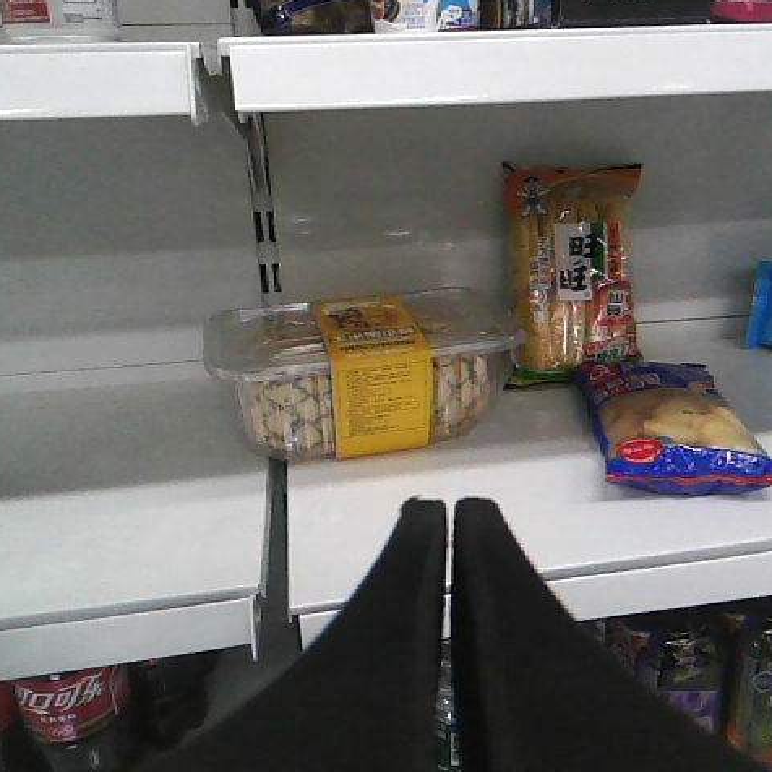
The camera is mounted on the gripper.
**the yellow label at pixel (377, 346) or the snack bag at pixel (568, 213) nearer to camera
Return JSON.**
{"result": "yellow label"}

**Please compute the straight-line distance between the snack bag at pixel (568, 213) and the yellow label at pixel (377, 346). Use cm. Return JSON.**
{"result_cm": 24.8}

**Can you tell whether the yellow label at pixel (377, 346) is broader than 10 cm? Return JSON.**
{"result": false}

